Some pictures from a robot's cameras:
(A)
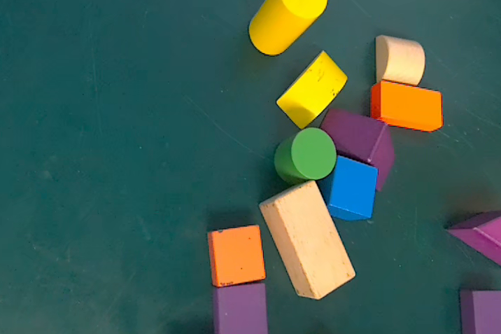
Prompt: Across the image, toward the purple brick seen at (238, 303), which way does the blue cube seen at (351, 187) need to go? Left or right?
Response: Left.

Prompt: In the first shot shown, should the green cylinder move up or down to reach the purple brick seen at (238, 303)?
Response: Down.

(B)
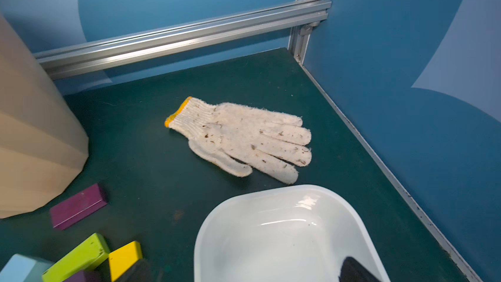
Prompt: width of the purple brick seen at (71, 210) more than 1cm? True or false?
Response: True.

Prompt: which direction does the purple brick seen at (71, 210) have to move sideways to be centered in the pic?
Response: Right.

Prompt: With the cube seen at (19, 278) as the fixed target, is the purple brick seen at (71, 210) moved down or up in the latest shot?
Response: Down.

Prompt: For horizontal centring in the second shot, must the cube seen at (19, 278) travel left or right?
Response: Right.

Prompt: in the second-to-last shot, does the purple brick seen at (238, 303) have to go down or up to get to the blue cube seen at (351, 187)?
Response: Up.

